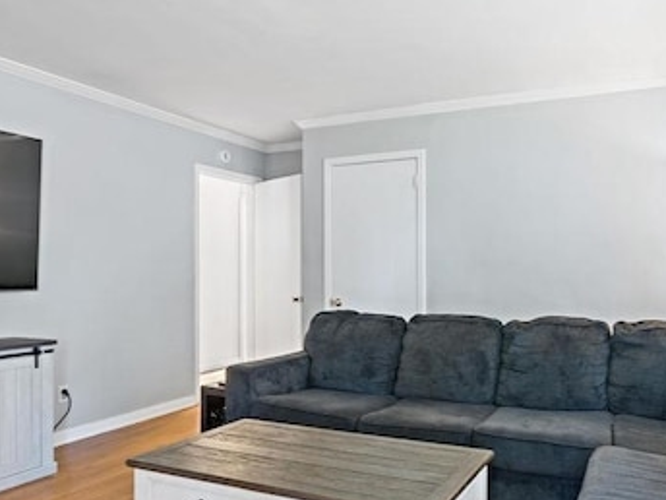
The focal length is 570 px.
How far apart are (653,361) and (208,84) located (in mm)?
3287

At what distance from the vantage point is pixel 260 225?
5680mm

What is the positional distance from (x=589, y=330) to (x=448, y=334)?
0.80m

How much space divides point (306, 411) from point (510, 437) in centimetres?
110

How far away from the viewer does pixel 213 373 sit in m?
6.27

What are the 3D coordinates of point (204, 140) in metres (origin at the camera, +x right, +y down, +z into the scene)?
(-1.08, -0.93, 5.20)

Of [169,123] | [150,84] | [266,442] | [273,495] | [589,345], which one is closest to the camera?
[273,495]

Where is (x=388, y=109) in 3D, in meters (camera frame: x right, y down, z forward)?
(0.45, -1.08, 4.52)

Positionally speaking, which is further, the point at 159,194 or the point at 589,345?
the point at 159,194

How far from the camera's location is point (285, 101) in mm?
4438

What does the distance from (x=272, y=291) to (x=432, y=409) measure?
3016 millimetres

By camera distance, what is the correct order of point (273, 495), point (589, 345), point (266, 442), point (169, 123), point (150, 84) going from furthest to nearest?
point (169, 123)
point (150, 84)
point (589, 345)
point (266, 442)
point (273, 495)

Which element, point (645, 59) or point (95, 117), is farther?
point (95, 117)

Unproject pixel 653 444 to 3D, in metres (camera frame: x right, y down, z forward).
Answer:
(1.38, 0.83, 2.23)

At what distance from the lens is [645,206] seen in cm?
362

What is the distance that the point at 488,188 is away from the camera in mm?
4139

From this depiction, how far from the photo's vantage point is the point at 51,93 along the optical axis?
4.04 metres

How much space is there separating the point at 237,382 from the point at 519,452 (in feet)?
5.26

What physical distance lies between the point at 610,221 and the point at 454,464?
252 cm

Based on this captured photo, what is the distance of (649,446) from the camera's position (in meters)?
2.21

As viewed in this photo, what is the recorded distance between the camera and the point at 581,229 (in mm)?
3805

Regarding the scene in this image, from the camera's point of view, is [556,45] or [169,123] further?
[169,123]

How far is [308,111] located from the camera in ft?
15.3
